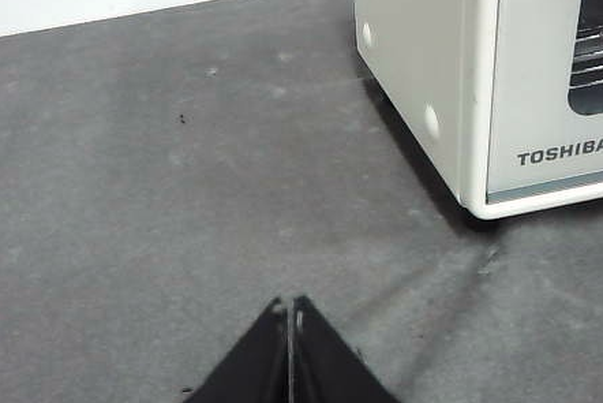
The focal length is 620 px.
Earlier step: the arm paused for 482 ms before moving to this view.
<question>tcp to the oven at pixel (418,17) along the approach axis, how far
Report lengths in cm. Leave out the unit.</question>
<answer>19.8</answer>
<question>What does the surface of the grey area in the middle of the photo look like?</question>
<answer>Mottled, with scuffs and small specks</answer>
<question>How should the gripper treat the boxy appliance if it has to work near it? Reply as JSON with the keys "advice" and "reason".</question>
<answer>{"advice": "Approach slowly and avoid bumping or gripping the casing", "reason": "It is bulky and rigid, and it could be hot if it was used recently"}</answer>
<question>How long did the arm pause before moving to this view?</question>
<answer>482 ms</answer>
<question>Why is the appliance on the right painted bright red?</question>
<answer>It isn't red; it's white or off-white.</answer>
